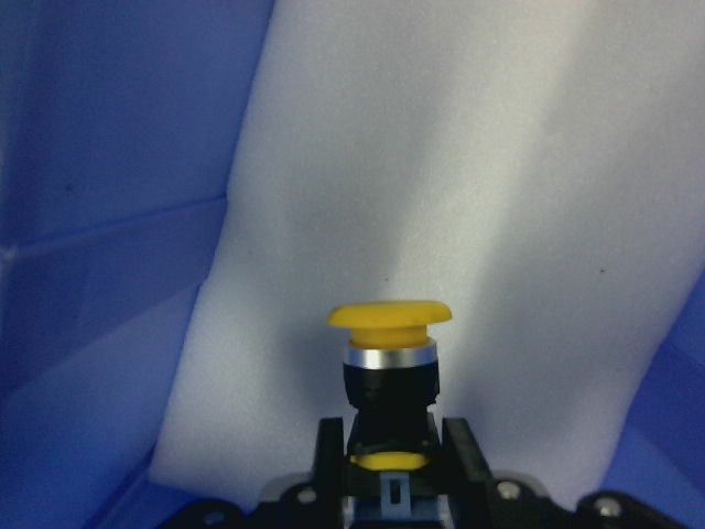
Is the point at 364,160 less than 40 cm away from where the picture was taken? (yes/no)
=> yes
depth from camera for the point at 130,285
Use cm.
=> 13.6 cm or so.
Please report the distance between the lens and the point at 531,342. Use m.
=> I'd estimate 0.195 m.
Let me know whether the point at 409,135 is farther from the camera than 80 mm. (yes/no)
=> yes
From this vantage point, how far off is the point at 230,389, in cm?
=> 20.7 cm.
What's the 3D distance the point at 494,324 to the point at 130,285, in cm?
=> 12.8 cm
